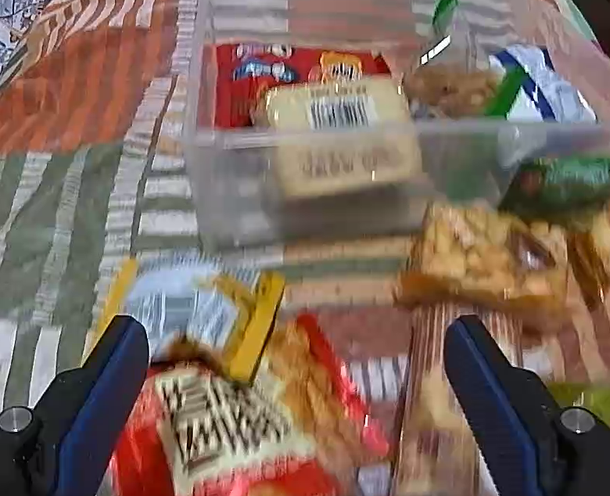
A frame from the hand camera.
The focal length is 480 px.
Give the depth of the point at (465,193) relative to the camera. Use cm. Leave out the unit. 23.3
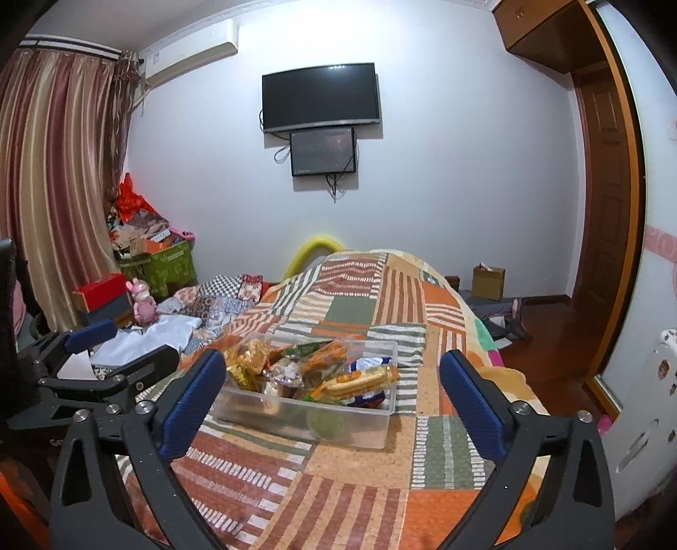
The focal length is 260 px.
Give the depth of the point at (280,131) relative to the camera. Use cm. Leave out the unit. 144.4
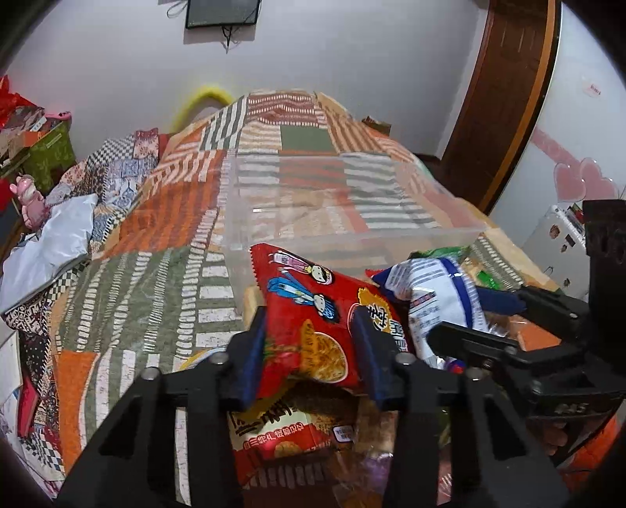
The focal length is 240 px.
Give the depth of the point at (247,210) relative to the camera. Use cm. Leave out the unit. 30.6
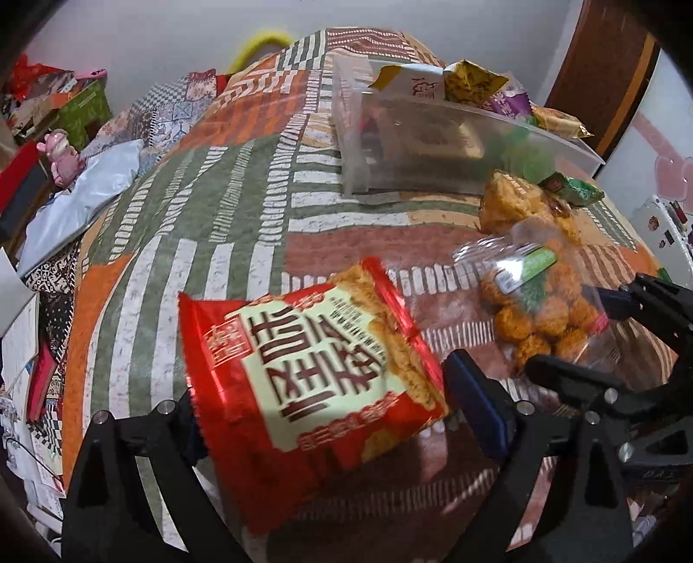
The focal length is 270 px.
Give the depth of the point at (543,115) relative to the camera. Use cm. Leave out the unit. 14.9
